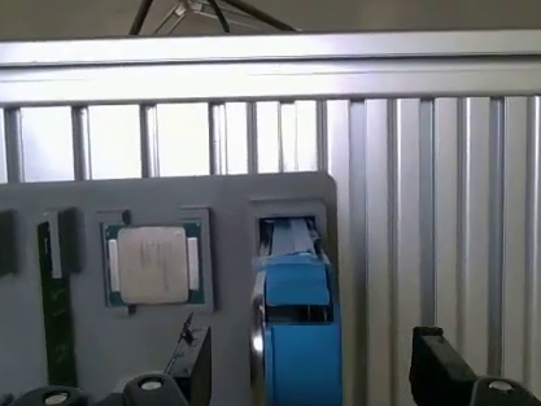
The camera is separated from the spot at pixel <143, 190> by 284 millimeters.
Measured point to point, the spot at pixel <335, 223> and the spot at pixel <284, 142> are 54 millimeters apart.
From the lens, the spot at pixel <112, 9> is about 1094 millimeters away.
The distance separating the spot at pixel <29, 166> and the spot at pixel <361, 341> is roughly 216 millimeters.
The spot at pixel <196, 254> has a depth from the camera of 277 millimeters.
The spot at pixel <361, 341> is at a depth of 301 millimeters.
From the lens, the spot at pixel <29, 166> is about 291 millimeters away.
